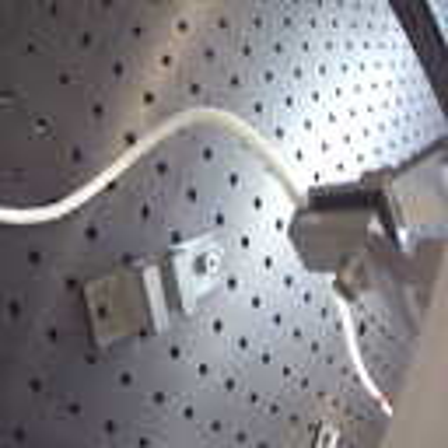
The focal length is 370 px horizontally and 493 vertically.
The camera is 20.8 centimetres above the work surface.
